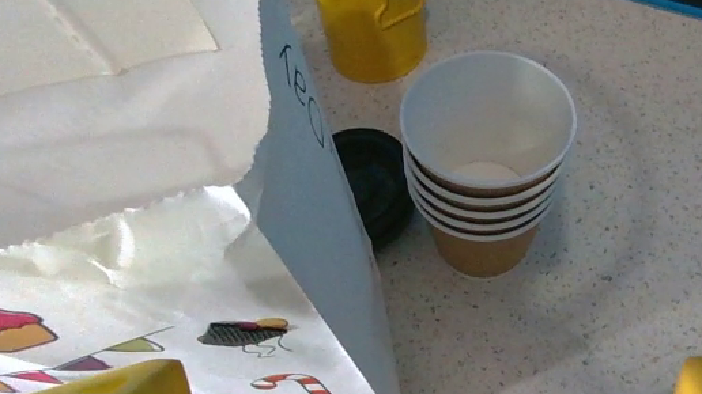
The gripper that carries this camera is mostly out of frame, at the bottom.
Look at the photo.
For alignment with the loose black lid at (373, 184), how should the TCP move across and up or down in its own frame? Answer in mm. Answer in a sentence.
Go 38 mm to the left and 95 mm down.
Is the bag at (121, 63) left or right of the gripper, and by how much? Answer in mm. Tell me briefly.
113 mm to the left, more or less.
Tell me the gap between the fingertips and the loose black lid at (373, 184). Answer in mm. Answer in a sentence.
The gap is 297 mm.
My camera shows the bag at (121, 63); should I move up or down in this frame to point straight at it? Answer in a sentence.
Shift up.
